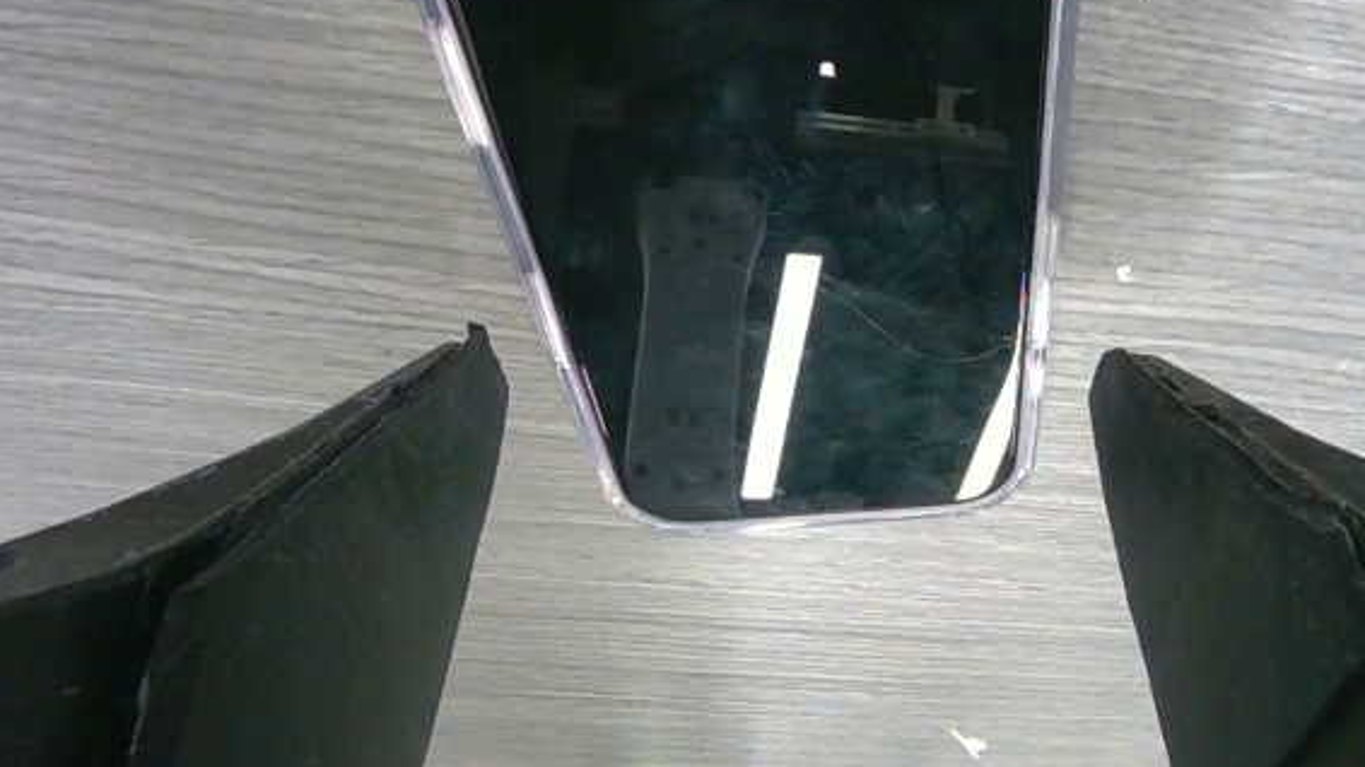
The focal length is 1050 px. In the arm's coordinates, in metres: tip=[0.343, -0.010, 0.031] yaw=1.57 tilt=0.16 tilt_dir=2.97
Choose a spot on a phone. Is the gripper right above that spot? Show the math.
Phone: at (743, 66)
Where the gripper would land: (801, 316)
Gap right in the image ≈ -0.006 m
Gap up in the image ≈ 0.044 m
Image right, in the arm's axes = (cos(yaw), sin(yaw)) = (cos(1.57), sin(1.57)) = (0.001, 1.000)
Image up, in the arm's axes = (-sin(yaw), cos(yaw)) = (-1.000, 0.001)
Move = gap right × image right + gap up × image up = -0.006 × (0.001, 1.000) + 0.044 × (-1.000, 0.001) = (-0.044, -0.006) m
Target = tip + move = (0.343, -0.010) + (-0.044, -0.006) = (0.299, -0.016) m
Distance to move = √((-0.044)² + (-0.006)²) = 0.044 m
Lined up (within 0.02 m)? 0.044 ≥ 0.02, so no
